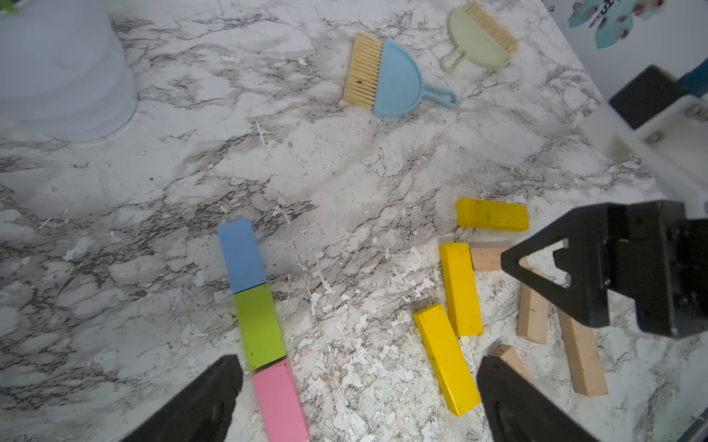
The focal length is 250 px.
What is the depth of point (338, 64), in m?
0.329
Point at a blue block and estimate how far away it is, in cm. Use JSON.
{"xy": [239, 247], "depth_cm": 22.5}
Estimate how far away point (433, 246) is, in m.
0.287
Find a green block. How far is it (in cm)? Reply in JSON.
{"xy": [259, 326], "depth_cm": 21.2}
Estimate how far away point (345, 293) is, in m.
0.251
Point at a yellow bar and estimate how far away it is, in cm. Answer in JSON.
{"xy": [453, 375], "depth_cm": 23.6}
